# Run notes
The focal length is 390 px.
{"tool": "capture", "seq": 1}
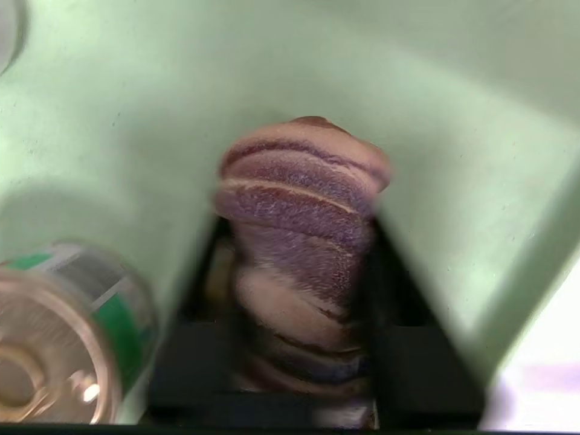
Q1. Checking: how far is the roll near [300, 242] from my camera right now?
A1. about 9.8 cm

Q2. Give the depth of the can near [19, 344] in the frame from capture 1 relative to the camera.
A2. about 10.3 cm

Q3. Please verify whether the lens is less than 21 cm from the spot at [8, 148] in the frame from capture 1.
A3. yes

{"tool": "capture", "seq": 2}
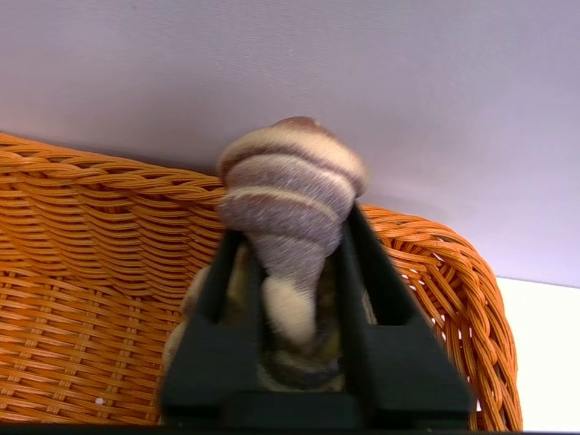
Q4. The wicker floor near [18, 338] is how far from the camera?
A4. about 18.9 cm

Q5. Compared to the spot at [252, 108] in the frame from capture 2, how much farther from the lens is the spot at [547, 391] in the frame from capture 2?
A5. about 11.7 cm

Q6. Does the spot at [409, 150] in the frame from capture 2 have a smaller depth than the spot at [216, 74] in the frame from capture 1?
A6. no

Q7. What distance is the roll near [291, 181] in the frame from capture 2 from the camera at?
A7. about 9.9 cm

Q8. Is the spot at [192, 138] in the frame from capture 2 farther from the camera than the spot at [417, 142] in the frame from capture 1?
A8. yes

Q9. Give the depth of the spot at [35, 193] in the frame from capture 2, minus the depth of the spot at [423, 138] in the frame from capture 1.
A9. 2.6 cm

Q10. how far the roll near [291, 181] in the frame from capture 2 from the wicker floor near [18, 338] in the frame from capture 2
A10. about 18.0 cm

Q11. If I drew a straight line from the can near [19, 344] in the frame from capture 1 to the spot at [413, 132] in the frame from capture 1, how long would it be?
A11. about 13.5 cm

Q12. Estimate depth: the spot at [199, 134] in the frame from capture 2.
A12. about 15.1 cm

